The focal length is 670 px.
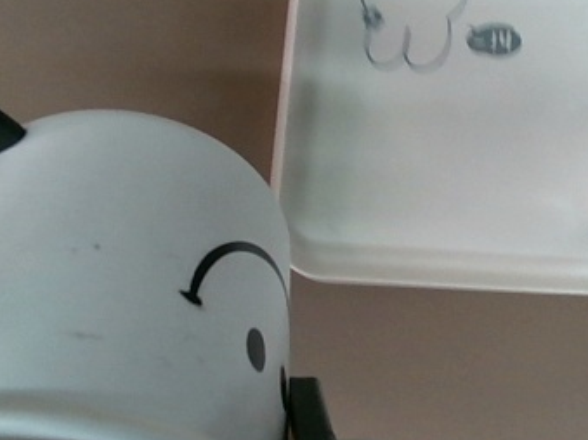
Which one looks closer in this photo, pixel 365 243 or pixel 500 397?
pixel 365 243

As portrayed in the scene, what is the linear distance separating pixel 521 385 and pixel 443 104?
20.4 centimetres

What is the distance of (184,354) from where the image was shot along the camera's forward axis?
4.69 inches

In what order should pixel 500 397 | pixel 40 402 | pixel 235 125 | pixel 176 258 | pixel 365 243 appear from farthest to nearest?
pixel 500 397 → pixel 365 243 → pixel 235 125 → pixel 176 258 → pixel 40 402

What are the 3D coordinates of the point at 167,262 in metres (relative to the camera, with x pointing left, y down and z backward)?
(0.024, 0.008, -0.130)

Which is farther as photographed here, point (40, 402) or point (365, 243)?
point (365, 243)

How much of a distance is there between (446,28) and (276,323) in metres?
0.219

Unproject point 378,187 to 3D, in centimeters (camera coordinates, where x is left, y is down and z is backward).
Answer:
(-4.6, -1.8, -35.9)

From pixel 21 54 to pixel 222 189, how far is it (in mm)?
210

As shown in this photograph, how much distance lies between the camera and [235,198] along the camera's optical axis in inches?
6.16

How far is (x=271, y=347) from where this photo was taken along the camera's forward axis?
142mm

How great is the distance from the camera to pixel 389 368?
1.383ft

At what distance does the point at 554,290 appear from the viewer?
0.391 m

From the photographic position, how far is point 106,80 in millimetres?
326

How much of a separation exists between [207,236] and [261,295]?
0.017m

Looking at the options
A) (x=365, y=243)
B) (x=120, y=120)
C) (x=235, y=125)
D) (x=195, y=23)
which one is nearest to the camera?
(x=120, y=120)

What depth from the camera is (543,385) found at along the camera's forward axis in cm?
43.6

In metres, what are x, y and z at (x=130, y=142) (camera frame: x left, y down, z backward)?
(0.037, -0.018, -0.152)

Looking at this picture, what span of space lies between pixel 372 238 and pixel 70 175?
251 millimetres

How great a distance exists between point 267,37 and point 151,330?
0.227 m

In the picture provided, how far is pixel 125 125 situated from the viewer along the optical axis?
0.156 metres

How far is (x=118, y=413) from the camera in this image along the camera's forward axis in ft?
0.346

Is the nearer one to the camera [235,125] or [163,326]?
[163,326]
